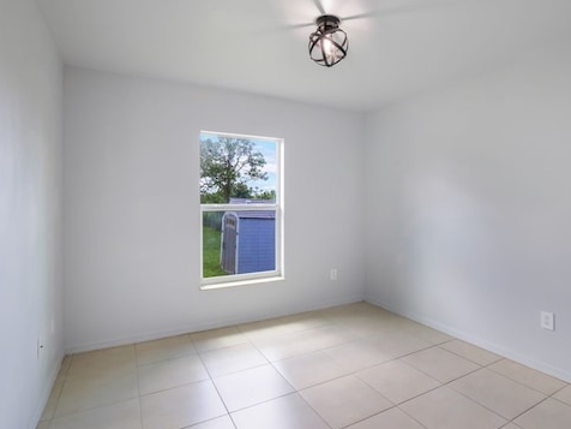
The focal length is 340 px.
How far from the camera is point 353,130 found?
13.6 feet

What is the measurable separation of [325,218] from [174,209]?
1.68 metres

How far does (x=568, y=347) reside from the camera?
2.20 meters

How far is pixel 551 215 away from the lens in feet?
7.41

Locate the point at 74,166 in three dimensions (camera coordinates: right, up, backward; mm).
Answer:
(-1718, 405, -3013)

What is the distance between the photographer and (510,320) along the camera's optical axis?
8.45ft

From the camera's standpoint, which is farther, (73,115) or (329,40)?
(73,115)

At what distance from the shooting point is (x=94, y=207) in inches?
121

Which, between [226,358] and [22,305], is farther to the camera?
[226,358]

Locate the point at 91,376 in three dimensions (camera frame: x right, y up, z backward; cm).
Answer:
(-137, -116, -265)

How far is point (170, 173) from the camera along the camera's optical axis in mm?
3321

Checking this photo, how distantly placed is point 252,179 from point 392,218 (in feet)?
5.40

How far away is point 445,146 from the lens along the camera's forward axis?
10.1 feet

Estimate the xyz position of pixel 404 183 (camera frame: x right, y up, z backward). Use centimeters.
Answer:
(132, 35, -359)

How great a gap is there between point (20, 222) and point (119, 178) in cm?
136

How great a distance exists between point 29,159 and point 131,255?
1.39 meters

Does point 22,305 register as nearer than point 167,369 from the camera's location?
Yes

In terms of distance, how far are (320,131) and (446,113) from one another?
1.44m

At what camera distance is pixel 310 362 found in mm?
2724

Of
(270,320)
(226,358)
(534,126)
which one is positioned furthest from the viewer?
(270,320)

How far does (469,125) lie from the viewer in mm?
2847

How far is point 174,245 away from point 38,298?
4.12ft

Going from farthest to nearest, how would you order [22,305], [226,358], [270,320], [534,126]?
[270,320] > [226,358] > [534,126] > [22,305]
